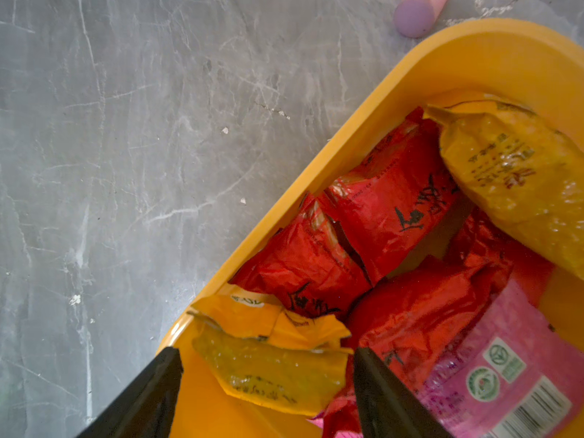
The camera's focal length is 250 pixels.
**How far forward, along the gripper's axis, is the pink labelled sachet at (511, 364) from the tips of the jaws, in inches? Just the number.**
0.4

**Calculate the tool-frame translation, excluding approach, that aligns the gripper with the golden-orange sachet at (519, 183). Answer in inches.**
right by 4.2, up by 2.2

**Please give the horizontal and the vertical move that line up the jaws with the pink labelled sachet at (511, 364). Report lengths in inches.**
right by 4.4, down by 0.6

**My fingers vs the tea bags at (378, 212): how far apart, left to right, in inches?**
right by 2.3

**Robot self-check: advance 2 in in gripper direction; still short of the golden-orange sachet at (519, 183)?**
no

